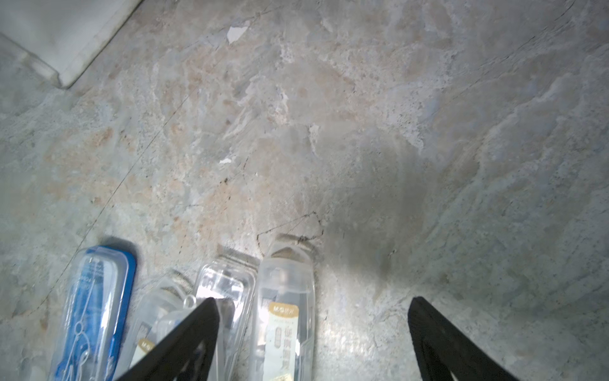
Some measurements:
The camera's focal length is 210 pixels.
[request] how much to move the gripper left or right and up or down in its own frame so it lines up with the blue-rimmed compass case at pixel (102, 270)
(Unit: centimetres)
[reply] Left 17.8 cm, then down 5.2 cm
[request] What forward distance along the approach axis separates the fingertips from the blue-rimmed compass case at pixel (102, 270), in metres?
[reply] 0.070 m
